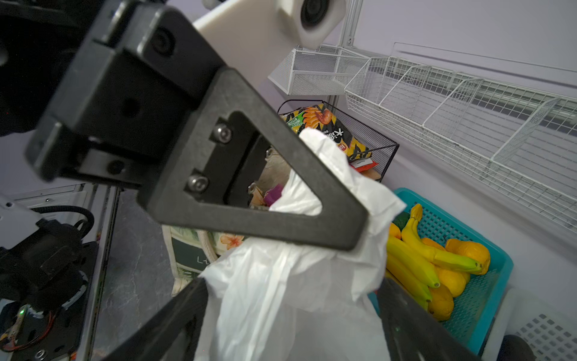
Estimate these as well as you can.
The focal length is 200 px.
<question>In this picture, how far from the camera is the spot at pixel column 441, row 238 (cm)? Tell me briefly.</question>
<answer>About 52.5 centimetres.</answer>
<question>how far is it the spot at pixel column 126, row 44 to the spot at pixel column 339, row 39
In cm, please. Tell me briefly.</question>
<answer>Around 78.0 centimetres.</answer>
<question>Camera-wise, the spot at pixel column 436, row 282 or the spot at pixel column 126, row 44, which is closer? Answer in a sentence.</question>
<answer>It looks like the spot at pixel column 126, row 44 is nearer.</answer>
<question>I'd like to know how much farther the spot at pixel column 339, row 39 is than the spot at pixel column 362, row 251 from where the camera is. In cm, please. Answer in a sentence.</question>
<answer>I'd say 63.0 centimetres.</answer>
